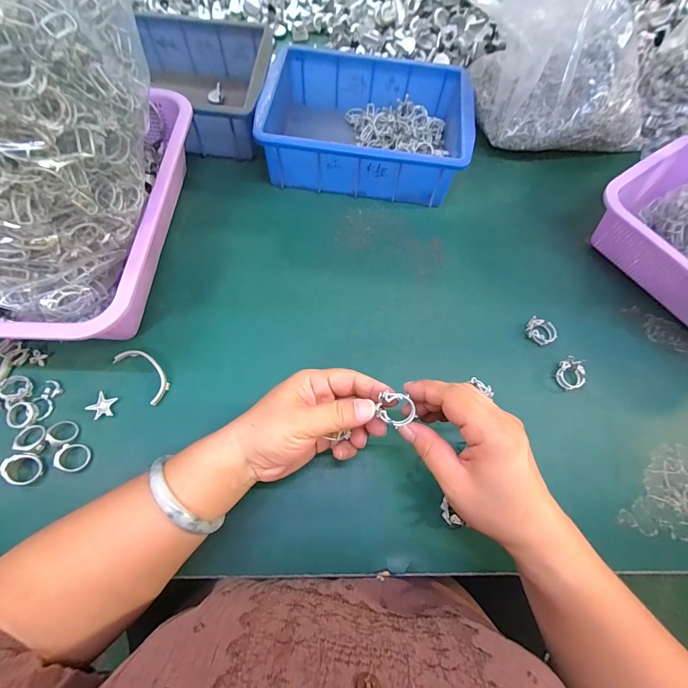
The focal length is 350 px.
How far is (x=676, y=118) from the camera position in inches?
18.19

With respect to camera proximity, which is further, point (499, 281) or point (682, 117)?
point (682, 117)

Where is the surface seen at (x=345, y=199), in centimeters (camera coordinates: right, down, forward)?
(0.2, -18.2, 44.2)

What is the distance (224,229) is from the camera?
1.363ft

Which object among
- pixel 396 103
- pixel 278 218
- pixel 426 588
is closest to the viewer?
pixel 426 588

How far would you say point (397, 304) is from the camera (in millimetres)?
386

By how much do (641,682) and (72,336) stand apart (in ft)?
1.46

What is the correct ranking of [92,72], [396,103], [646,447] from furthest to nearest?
[396,103] > [646,447] > [92,72]

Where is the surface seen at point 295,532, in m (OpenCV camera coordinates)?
(-0.040, 0.156, 0.288)

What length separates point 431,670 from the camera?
0.18 meters

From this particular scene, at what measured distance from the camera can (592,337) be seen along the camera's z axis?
1.248ft

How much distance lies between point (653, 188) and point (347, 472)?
505mm

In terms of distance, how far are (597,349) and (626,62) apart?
1.170ft

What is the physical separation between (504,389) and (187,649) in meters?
0.32

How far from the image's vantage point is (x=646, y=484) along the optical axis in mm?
321

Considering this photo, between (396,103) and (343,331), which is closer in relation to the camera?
(343,331)

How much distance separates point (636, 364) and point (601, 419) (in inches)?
3.17

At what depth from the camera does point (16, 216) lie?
0.749ft

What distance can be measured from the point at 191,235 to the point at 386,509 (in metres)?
0.36

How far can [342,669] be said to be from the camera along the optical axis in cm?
17.7

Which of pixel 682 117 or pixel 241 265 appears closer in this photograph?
pixel 241 265

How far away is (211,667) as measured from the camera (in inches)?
6.74

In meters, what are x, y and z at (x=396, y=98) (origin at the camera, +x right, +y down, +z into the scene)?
(0.072, -0.333, 0.475)
